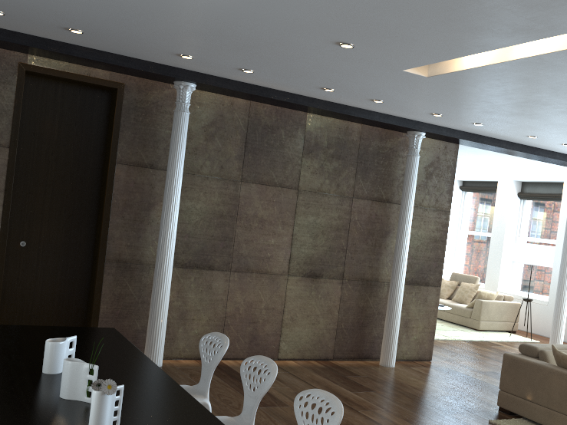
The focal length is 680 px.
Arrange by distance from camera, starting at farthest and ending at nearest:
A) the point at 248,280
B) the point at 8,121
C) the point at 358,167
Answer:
the point at 358,167, the point at 248,280, the point at 8,121

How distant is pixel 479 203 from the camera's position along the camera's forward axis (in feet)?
49.9

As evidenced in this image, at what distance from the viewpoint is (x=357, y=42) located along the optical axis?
4.98 m

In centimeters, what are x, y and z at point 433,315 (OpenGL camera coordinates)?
(199, -137, -888)

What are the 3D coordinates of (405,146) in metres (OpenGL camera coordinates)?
(1.54, 0.82, -8.54)

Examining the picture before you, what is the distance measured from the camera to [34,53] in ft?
21.2

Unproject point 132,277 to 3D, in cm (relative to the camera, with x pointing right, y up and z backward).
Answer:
(-156, -67, -710)

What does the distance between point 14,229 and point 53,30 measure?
2061mm

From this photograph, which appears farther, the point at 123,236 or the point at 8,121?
the point at 123,236

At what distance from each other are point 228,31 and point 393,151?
3817mm

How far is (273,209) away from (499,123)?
8.88ft

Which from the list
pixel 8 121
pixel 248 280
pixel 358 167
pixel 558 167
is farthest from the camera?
pixel 558 167

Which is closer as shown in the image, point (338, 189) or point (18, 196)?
point (18, 196)

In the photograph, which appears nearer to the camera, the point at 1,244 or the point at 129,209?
the point at 1,244

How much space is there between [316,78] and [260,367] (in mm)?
3321

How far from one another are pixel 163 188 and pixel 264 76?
5.27 feet

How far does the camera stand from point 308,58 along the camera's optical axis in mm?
5676

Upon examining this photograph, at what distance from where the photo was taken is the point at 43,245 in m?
6.93

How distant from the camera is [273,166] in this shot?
775cm

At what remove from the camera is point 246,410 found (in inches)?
156

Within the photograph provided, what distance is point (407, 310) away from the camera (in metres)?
8.68

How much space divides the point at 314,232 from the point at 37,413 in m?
5.38

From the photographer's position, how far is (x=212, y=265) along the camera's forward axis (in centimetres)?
748
